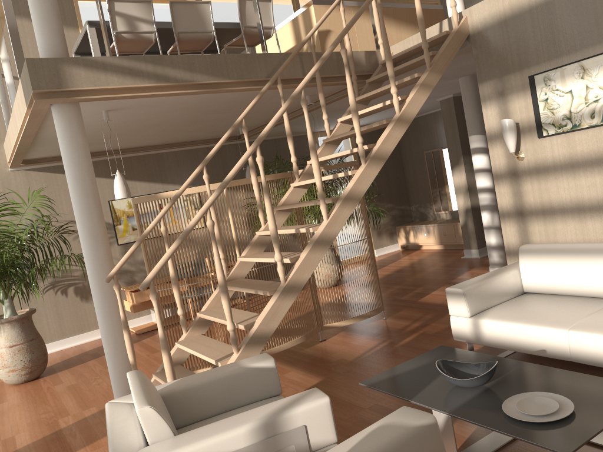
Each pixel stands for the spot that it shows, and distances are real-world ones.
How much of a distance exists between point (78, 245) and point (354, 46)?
443cm

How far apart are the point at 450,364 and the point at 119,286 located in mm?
2328

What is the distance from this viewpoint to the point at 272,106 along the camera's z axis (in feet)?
20.0

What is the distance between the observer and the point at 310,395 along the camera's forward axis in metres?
2.25

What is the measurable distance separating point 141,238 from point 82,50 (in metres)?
2.99

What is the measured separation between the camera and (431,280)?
6.74 metres

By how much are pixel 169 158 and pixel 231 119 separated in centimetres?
165

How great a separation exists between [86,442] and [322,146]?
9.89ft

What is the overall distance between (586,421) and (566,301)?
1.48 m

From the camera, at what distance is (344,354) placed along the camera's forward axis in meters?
4.48

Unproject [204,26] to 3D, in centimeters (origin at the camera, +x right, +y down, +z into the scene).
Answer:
(-98, -202, 528)

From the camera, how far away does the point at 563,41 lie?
12.5ft

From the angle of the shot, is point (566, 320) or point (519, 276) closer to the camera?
point (566, 320)

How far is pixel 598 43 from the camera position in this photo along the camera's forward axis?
3.60 metres

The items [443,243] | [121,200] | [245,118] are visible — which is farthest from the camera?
[443,243]

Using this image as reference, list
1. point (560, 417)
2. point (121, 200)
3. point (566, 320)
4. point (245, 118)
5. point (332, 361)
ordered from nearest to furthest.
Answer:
point (560, 417) < point (566, 320) < point (332, 361) < point (245, 118) < point (121, 200)

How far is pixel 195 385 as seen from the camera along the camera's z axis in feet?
8.85

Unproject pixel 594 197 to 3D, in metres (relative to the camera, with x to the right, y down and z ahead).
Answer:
(2.15, -0.21, 3.83)

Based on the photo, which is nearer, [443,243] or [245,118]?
[245,118]

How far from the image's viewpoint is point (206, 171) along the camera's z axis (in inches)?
163

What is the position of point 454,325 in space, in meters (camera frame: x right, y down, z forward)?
(1.09, 0.71, 3.73)

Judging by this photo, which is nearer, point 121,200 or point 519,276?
point 519,276

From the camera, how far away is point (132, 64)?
3.99 m
